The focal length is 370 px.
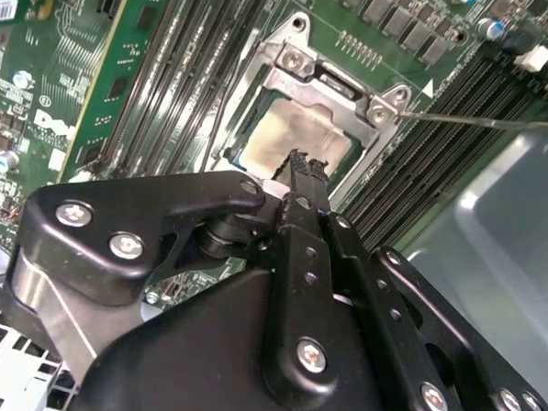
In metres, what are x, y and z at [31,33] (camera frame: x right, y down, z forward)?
(-0.102, -0.072, 0.150)

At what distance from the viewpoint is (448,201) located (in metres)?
0.20

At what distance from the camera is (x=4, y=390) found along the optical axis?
0.22 meters

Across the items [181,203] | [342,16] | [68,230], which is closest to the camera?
[68,230]

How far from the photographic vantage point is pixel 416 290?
0.356 ft

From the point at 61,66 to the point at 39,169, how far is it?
2.25 inches

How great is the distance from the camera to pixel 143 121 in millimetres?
168

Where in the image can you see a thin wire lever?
[478,120]

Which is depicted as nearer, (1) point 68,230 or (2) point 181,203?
(1) point 68,230

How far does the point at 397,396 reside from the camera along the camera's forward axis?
66mm

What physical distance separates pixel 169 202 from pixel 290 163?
0.263 feet

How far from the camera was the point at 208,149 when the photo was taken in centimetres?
17.7

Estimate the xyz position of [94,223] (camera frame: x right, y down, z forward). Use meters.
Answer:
(-0.034, 0.003, 0.070)

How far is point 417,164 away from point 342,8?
8.2 cm

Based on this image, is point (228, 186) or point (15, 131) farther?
point (15, 131)

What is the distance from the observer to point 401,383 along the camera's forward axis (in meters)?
0.07

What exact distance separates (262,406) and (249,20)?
5.52 inches

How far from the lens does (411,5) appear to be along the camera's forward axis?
0.473 ft
